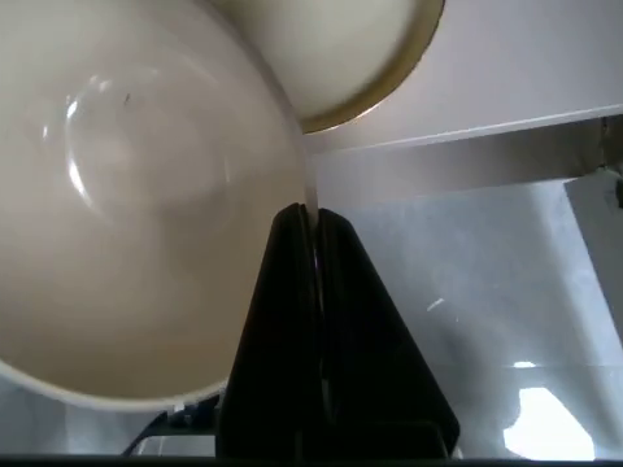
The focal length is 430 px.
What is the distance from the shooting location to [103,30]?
5.88 inches

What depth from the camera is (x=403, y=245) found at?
620 millimetres

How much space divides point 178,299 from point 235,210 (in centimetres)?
4.5

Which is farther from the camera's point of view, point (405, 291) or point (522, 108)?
point (405, 291)

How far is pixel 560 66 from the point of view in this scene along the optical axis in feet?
0.699

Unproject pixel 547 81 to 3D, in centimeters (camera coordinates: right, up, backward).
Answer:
(11.4, 7.4, -21.4)

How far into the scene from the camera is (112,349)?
0.162 metres

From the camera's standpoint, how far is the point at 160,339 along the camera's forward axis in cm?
16.6

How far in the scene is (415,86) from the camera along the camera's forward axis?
0.749 ft

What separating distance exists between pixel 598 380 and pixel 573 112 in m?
0.499

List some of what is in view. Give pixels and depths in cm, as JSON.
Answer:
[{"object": "bowl", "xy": [87, 195], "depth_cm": 18.1}]

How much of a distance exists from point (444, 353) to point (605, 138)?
0.354 meters

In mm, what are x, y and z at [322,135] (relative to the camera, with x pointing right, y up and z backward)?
(6, 54, -236)

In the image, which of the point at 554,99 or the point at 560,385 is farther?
the point at 560,385

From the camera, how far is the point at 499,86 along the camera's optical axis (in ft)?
0.719

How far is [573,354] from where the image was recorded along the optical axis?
57.5 centimetres

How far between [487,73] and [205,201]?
0.155 m
